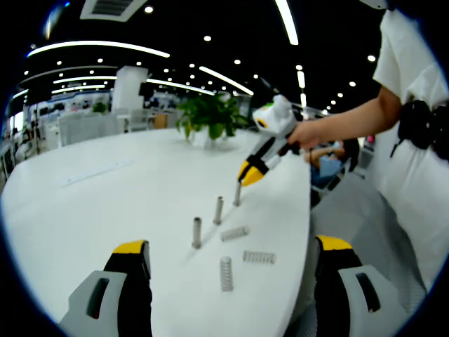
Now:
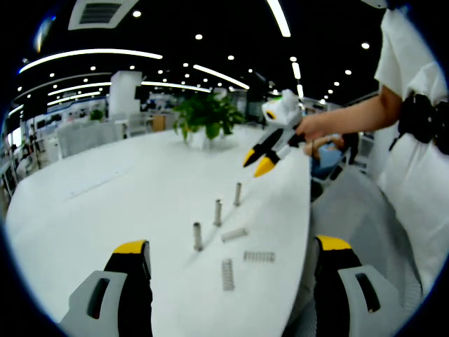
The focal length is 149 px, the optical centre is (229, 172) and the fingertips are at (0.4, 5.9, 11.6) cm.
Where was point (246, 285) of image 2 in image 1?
[245, 285]
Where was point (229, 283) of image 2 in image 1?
[228, 284]
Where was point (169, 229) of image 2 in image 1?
[167, 224]
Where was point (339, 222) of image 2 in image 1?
[339, 226]
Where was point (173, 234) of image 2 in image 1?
[171, 229]
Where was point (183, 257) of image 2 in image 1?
[182, 254]
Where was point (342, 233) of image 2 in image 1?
[342, 235]
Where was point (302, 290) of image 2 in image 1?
[301, 295]
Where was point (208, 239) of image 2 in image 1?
[206, 237]
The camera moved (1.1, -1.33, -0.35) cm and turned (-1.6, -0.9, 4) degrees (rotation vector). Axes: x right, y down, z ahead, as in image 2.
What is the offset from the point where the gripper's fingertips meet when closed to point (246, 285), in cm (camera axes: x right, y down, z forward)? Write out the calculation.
Same point in image 1: (245, 285)
Lens distortion: too large to triangulate
Estimated depth ~ 16.9 cm
Right of the camera ~ 2.5 cm
Down from the camera ~ 16.4 cm
Offset = (right, down, depth) - fingertips = (2.5, 16.4, 16.9) - (0.4, 5.9, 11.6) = (2.1, 10.5, 5.3) cm
Between the fingers? no
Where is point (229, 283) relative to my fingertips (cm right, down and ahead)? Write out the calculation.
Same point in image 1: (228, 284)
Lens distortion: too large to triangulate
Estimated depth ~ 17.0 cm
Right of the camera ~ 0.1 cm
Down from the camera ~ 16.0 cm
Offset = (right, down, depth) - fingertips = (0.1, 16.0, 17.0) - (0.4, 5.9, 11.6) = (-0.3, 10.1, 5.4) cm
Between the fingers? no
